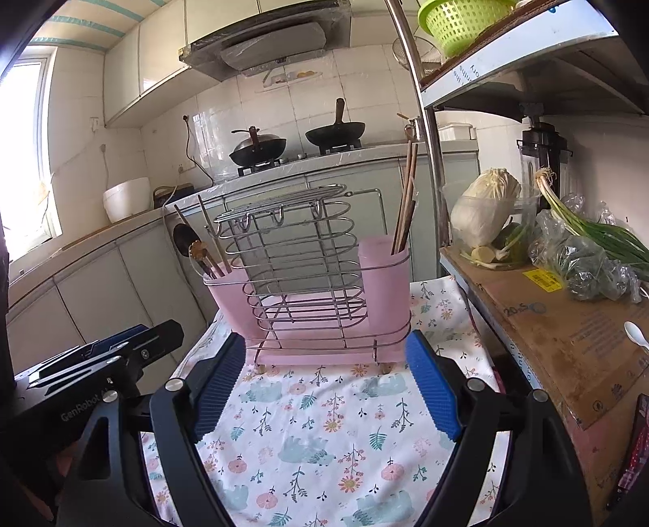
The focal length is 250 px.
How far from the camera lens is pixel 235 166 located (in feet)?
4.875

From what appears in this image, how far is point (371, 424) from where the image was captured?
0.805 ft

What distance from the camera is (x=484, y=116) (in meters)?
0.705

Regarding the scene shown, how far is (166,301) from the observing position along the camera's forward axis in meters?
1.025

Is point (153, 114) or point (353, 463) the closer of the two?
point (353, 463)

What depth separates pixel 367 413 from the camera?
0.849 ft

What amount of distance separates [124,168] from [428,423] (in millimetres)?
2054

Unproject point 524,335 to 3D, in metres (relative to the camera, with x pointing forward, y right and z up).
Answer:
(0.251, 0.269, -0.092)

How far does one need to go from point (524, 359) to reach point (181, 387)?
35.3 centimetres

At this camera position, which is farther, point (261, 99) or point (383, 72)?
point (261, 99)

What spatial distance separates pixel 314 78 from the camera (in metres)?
1.228

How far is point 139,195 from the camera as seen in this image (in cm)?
107.8

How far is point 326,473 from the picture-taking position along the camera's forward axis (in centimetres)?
19.5

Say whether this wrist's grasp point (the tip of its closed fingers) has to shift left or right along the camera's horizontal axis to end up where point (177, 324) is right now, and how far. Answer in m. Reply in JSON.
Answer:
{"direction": "left", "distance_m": 0.100}

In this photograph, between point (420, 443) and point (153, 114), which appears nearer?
point (420, 443)

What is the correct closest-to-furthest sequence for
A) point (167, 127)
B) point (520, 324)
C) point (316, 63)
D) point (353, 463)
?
point (353, 463) → point (520, 324) → point (316, 63) → point (167, 127)

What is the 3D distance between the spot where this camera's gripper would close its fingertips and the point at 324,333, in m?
0.226

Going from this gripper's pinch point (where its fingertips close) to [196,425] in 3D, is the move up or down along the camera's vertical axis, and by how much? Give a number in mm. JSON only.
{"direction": "down", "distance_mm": 17}

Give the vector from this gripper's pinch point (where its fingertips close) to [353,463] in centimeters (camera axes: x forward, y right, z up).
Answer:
(7.3, 2.7, -16.9)

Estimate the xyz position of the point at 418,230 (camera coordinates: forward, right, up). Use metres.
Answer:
(1.038, 0.405, 0.164)

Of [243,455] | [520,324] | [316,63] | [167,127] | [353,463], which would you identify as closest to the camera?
[353,463]

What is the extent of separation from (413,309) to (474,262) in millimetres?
175

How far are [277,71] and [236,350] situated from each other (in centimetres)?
172.3

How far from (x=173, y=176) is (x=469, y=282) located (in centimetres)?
190.4

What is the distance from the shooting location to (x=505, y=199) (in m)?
0.387

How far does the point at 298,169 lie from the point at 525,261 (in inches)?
33.91

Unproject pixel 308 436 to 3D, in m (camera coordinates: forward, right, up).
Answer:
(0.245, -0.021, -0.198)
